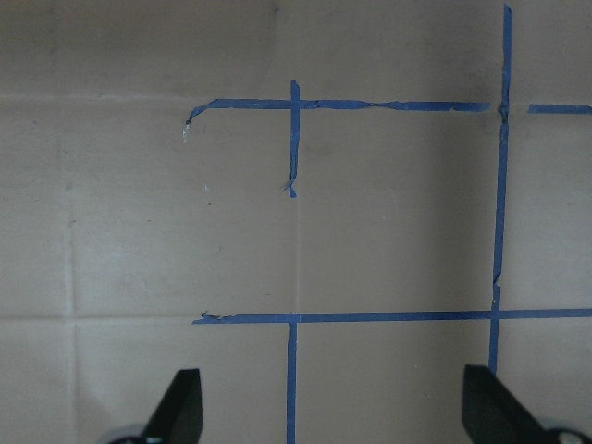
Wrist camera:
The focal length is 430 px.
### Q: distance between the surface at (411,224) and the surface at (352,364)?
178 mm

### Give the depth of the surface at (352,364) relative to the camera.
504 mm

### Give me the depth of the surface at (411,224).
494 mm

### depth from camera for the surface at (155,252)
479 mm

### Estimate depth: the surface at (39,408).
485 mm

